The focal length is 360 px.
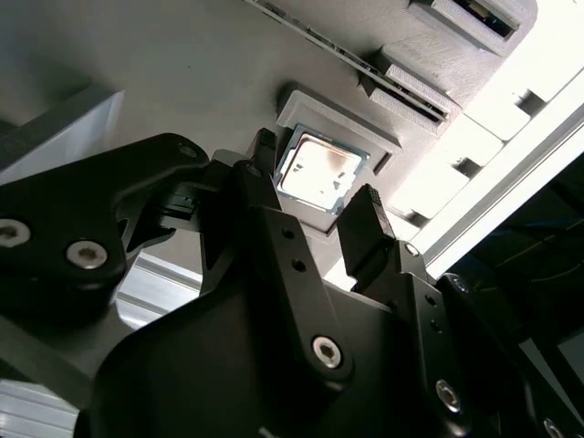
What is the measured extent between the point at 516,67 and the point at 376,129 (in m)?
0.069

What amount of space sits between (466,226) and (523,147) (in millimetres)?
53

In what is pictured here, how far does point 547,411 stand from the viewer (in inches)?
3.21

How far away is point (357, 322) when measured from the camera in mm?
84

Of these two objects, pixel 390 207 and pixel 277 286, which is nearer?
pixel 277 286

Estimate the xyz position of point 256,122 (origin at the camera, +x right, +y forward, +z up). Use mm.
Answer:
(-16, 172, 45)

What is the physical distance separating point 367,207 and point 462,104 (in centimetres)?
7.1

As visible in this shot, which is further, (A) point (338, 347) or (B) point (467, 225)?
(B) point (467, 225)

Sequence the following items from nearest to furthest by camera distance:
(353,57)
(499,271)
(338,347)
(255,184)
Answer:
(338,347) → (255,184) → (353,57) → (499,271)

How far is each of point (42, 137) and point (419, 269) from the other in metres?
0.133

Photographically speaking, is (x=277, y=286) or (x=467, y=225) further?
(x=467, y=225)

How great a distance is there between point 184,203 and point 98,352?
0.054m

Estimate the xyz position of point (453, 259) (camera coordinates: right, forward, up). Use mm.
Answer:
(103, 226, -27)

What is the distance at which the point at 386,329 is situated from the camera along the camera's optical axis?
87 millimetres

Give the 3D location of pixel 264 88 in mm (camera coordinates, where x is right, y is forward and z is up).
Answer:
(-12, 163, 58)

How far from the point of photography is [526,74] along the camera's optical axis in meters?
0.164

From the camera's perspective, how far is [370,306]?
3.62 inches

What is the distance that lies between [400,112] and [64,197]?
0.398 ft

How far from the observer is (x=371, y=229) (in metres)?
0.138

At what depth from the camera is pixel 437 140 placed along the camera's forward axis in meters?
0.175

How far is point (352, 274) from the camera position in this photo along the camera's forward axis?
137 mm

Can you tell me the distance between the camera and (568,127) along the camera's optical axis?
0.178 metres

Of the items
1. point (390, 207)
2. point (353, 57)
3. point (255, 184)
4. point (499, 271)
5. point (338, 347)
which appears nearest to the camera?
point (338, 347)
